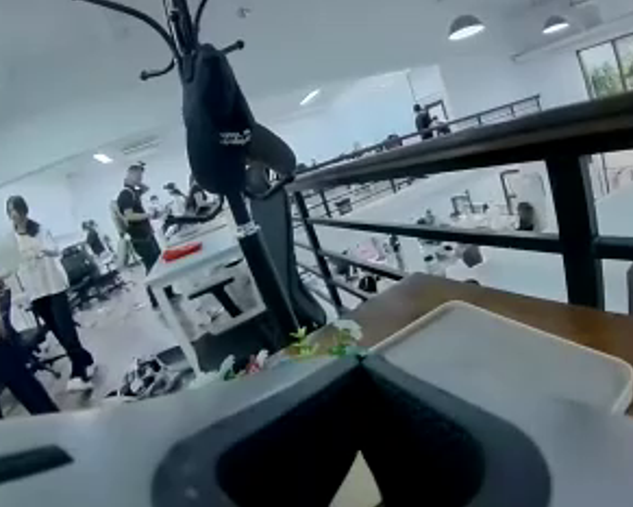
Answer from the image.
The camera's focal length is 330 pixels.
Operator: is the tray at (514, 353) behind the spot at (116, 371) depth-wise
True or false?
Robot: False.
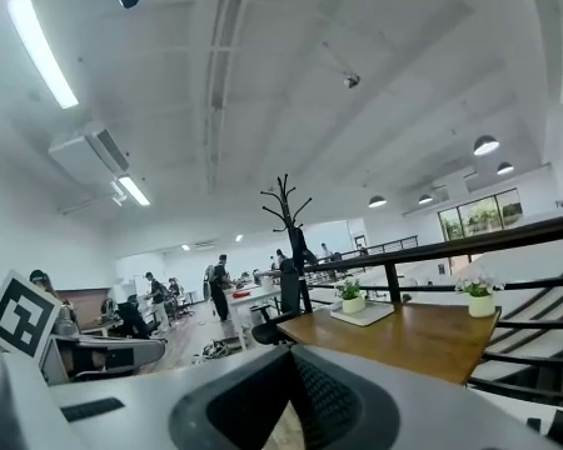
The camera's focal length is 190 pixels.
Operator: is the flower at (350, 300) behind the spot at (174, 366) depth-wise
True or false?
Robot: False.
